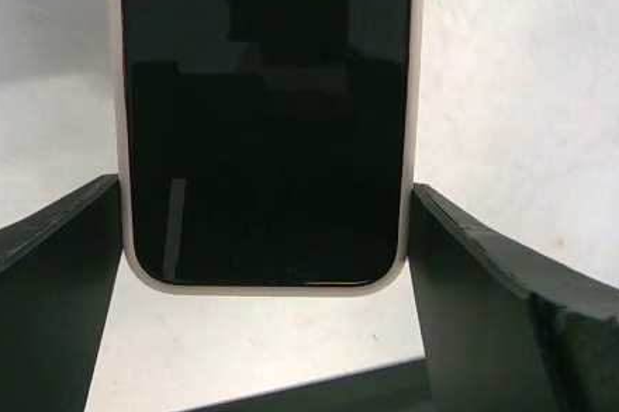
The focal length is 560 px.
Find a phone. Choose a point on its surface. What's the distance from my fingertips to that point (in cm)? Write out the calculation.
Where the fingertips would meet: at (264, 191), depth ≈ 14.9 cm
Phone: at (265, 37), depth ≈ 13.2 cm
Ahead = object depth - fingertip depth = 13.2 - 14.9 = -1.7 cm
Right of the fingertips ≈ 0.1 cm
Down from the fingertips ≈ -3.9 cm
Distance = sqrt(ahead^2 + right^2 + down^2) = sqrt((-1.7)^2 + 0.1^2 + (-3.9)^2) = 4.3 cm
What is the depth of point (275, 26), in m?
0.131
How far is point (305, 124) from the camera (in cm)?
13.7
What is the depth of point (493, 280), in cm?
8.5
